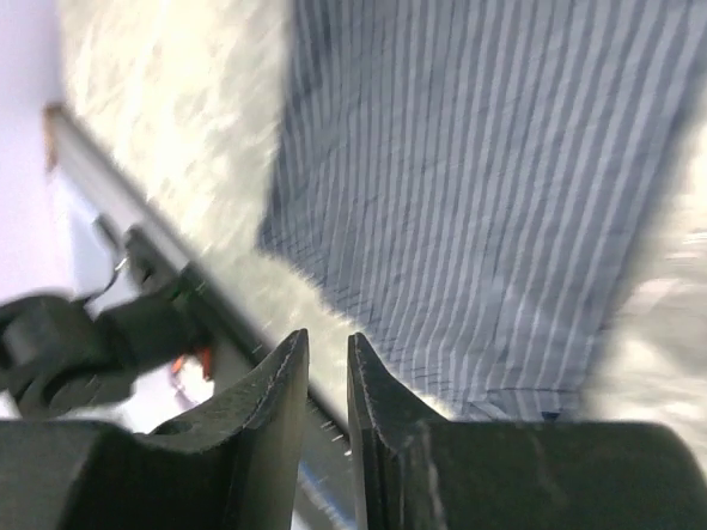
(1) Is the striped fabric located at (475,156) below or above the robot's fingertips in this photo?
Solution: Above.
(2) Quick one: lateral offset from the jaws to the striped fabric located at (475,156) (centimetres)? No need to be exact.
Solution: Right 6 cm.
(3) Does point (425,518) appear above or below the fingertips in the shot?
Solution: Below.
